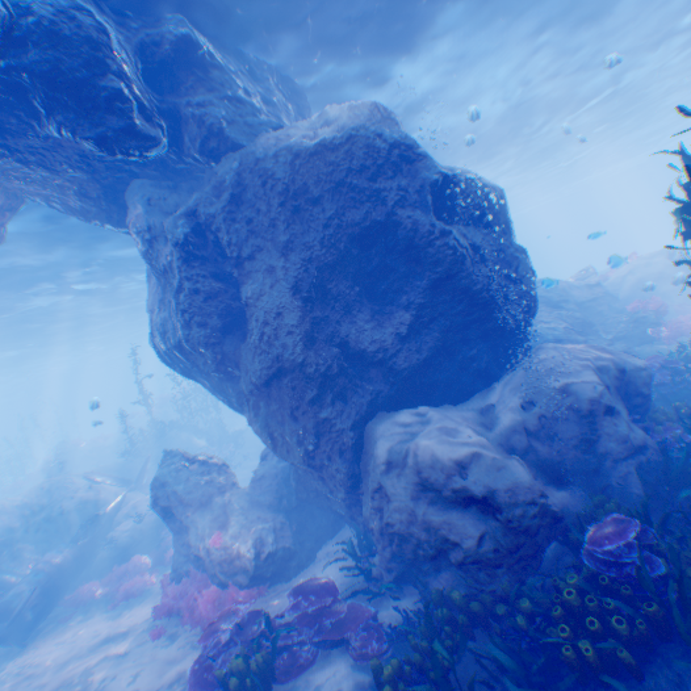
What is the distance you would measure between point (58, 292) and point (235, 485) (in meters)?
20.1

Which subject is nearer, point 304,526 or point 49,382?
point 304,526

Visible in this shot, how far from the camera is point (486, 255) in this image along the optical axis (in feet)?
30.8

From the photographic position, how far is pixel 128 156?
26.0 ft

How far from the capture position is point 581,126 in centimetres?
2913

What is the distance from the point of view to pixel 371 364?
9.40 metres

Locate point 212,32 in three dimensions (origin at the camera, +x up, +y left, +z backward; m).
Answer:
(7.21, 3.07, -9.26)

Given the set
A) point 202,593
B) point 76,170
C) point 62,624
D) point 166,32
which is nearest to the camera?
point 166,32

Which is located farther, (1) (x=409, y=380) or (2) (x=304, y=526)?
(2) (x=304, y=526)

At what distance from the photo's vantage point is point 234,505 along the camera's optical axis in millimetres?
11559

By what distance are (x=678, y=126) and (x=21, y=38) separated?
55889mm

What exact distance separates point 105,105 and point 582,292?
777 inches

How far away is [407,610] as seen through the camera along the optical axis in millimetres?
8048

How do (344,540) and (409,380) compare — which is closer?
(409,380)

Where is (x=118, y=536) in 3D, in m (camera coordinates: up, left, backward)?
(-7.77, 9.29, -17.36)

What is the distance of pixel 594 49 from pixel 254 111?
16.4m

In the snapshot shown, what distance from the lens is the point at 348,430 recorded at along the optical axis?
905 cm

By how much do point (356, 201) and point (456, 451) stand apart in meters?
5.34

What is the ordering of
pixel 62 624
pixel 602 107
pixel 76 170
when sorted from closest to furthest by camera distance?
1. pixel 76 170
2. pixel 62 624
3. pixel 602 107

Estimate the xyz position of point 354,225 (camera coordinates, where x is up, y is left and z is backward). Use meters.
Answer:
(2.58, -0.17, -8.85)

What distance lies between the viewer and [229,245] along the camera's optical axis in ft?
29.8

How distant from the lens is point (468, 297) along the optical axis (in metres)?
9.24

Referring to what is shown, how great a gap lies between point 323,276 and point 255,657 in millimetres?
7072
